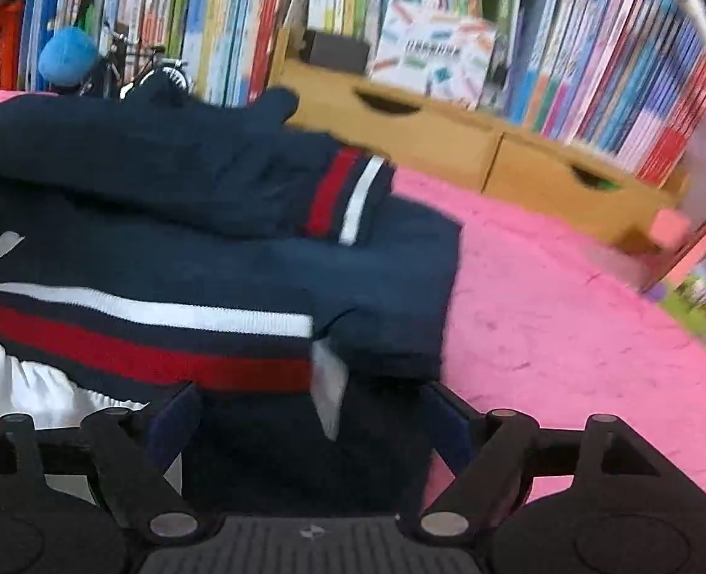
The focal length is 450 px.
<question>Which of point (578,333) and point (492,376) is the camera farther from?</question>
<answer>point (578,333)</answer>
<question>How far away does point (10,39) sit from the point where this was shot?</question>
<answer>0.410 m</answer>
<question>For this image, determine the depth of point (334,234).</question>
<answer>0.278 m</answer>
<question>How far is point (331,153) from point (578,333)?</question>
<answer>0.208 m</answer>
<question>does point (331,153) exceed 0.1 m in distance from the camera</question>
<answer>yes</answer>
